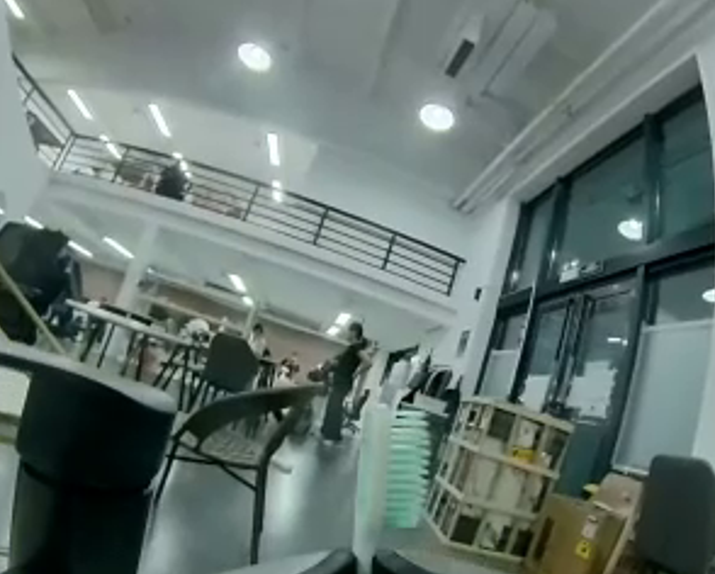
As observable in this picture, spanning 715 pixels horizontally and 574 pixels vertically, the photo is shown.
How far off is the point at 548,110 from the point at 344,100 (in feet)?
10.743

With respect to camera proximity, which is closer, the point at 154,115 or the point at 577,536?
the point at 577,536

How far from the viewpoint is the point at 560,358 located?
11.335 feet

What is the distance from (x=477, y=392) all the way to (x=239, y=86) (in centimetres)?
637.9

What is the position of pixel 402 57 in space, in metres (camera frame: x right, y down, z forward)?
(0.629, -3.353, 5.075)

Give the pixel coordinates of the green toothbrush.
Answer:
(390, 473)

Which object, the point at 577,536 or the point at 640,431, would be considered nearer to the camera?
the point at 577,536

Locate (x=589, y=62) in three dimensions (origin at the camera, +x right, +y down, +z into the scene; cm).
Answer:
(276.4, -288.1, 387.7)

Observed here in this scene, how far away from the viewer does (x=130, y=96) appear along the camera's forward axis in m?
6.230

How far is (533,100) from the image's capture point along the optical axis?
4.771m

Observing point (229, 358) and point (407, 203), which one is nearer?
point (229, 358)

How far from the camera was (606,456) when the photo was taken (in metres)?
2.365

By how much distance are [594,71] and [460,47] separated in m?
1.443

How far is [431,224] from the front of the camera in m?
6.608

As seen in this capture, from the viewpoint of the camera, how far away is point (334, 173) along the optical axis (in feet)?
21.463

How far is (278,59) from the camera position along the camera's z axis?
5.604 metres

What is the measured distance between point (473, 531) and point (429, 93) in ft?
19.027

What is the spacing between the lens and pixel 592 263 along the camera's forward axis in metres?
3.523
